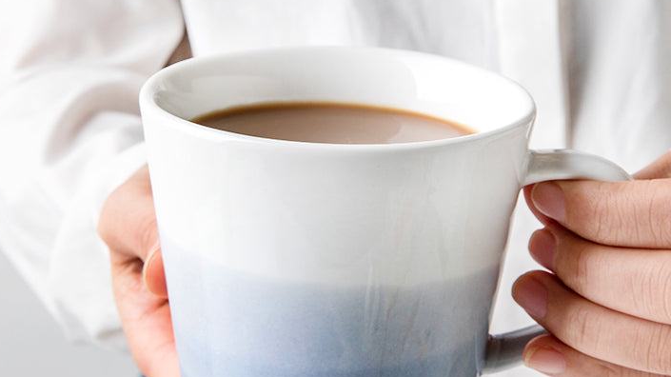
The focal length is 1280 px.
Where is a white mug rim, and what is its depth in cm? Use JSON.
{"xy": [333, 148], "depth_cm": 27.7}
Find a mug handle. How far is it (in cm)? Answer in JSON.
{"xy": [534, 174], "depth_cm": 31.3}
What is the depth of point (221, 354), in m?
0.31
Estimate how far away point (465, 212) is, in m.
0.29
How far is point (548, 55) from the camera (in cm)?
43.0
